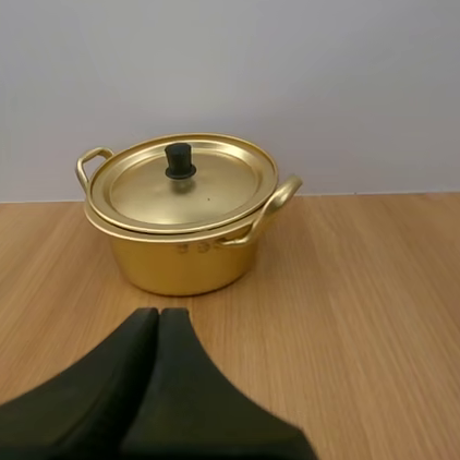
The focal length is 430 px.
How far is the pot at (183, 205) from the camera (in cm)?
31.6
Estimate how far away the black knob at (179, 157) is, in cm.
37.0
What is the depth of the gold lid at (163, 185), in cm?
36.4
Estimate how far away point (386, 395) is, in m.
0.26
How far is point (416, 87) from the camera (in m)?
0.43
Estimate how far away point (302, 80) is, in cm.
43.0
